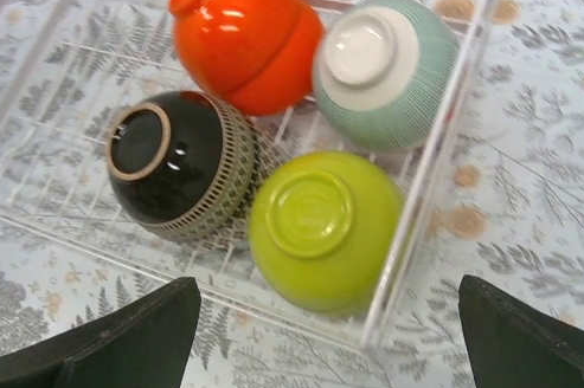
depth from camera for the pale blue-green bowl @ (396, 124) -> 12.4 inches
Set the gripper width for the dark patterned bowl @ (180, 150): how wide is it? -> 3.7 inches
